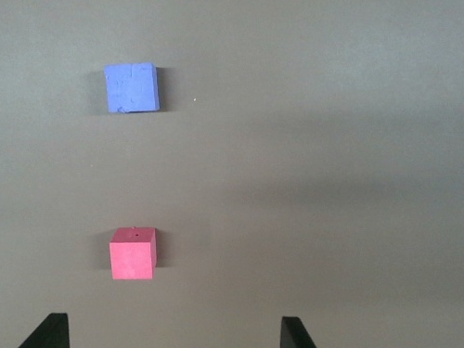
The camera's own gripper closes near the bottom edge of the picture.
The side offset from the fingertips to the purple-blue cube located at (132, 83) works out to 7.4 centimeters to the left.
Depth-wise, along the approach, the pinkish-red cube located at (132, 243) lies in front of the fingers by 35.5 centimeters.
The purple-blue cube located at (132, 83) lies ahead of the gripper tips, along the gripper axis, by 31.3 centimeters.
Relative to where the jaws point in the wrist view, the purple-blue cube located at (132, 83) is 18.6 centimeters up.
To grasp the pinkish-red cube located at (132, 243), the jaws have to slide left.
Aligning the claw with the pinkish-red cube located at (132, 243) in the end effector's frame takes 8.5 centimeters to the left and 3.1 centimeters down.
